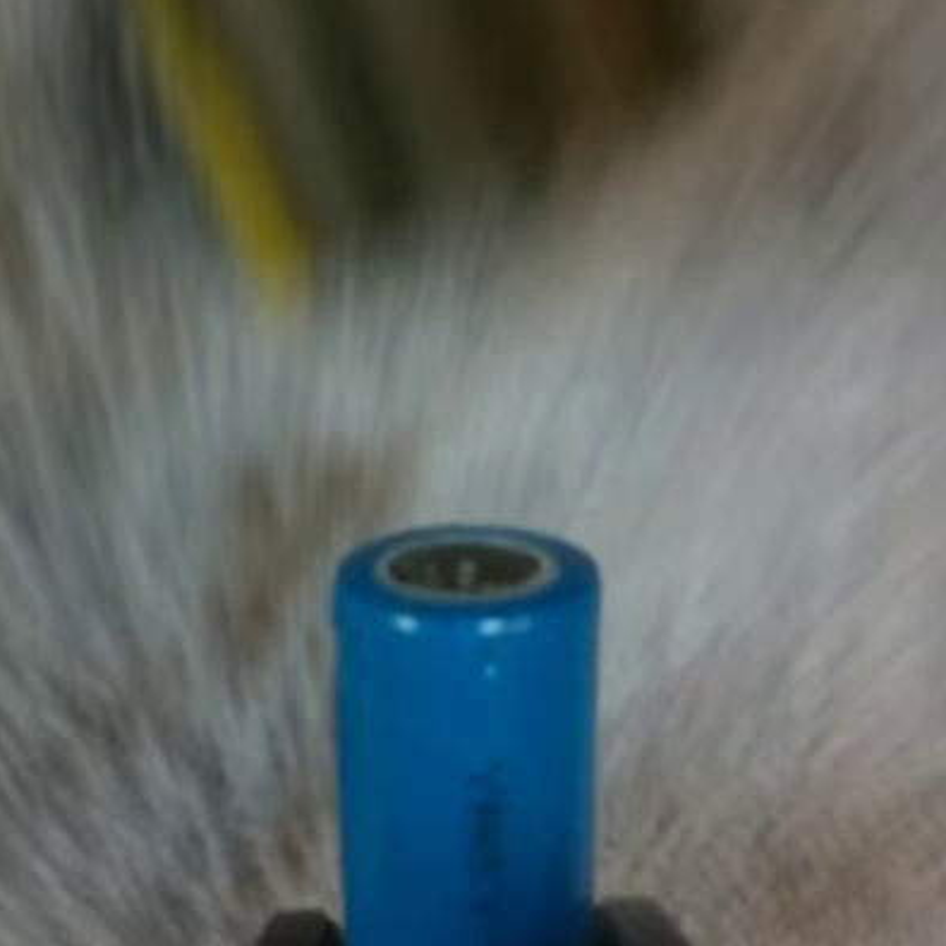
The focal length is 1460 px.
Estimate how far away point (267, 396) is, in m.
0.128
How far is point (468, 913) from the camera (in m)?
0.077
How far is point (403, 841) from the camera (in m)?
0.078
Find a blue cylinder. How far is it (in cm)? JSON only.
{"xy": [465, 623], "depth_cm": 7.3}
